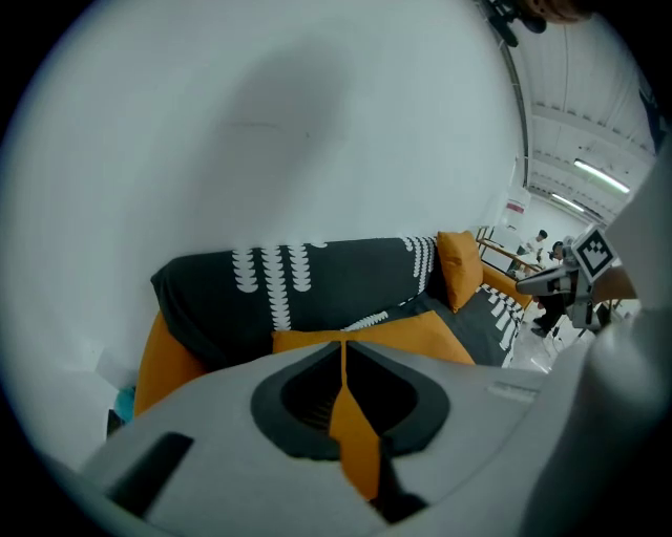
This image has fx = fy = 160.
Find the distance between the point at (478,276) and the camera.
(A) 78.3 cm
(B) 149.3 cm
A
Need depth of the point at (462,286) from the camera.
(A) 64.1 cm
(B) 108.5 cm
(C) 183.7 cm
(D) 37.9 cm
A
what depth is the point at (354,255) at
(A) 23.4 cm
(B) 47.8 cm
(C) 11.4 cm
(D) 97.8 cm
B
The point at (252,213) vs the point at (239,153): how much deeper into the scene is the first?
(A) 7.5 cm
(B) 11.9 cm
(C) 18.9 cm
A
